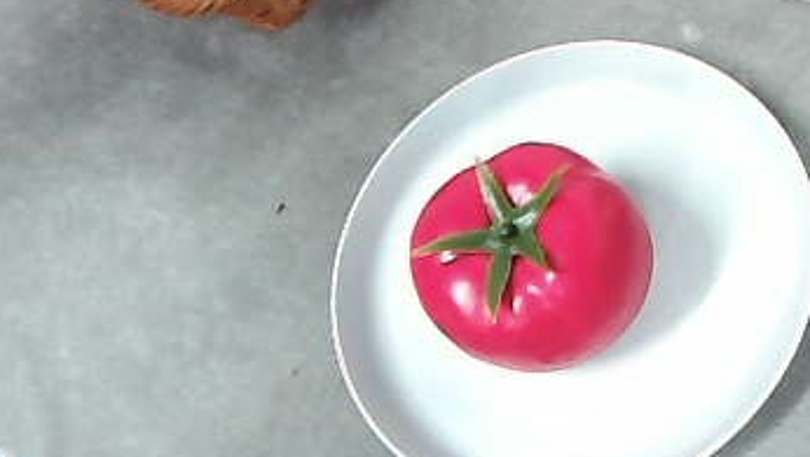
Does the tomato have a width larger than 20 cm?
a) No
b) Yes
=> a
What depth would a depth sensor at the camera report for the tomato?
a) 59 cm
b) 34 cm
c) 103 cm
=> b
